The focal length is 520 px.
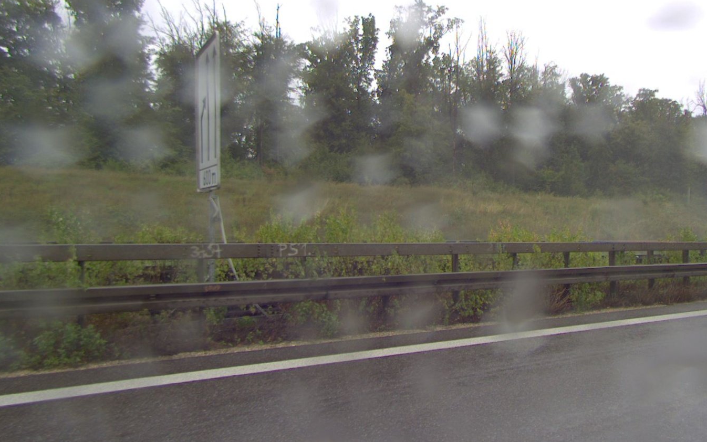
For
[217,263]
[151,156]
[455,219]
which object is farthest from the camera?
[151,156]

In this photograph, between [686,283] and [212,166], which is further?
[686,283]

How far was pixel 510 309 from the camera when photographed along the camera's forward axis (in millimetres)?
8305

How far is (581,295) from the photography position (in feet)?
30.0

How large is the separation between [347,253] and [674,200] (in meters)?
66.7

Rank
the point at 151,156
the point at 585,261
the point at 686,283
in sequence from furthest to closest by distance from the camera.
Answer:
1. the point at 151,156
2. the point at 686,283
3. the point at 585,261

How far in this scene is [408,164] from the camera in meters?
57.6

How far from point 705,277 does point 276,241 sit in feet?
36.4

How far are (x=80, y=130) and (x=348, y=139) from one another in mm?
39102

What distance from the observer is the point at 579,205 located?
168ft

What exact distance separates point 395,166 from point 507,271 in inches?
1977

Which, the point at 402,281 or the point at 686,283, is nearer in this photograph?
the point at 402,281

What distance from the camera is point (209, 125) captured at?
785 cm

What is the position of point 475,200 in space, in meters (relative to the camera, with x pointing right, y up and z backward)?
(10.71, 1.70, -44.54)

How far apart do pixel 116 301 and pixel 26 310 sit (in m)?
0.83

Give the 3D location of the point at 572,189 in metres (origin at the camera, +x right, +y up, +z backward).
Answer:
(29.92, 4.19, -68.14)

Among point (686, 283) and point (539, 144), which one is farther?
point (539, 144)

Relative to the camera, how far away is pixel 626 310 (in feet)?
28.0

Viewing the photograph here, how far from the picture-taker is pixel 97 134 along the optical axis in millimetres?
45564

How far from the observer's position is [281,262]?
29.6 feet

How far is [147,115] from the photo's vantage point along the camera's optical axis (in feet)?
156

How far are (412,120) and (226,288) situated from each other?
54.3 m

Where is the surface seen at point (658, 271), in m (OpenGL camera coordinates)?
(6.42, -1.02, -10.38)
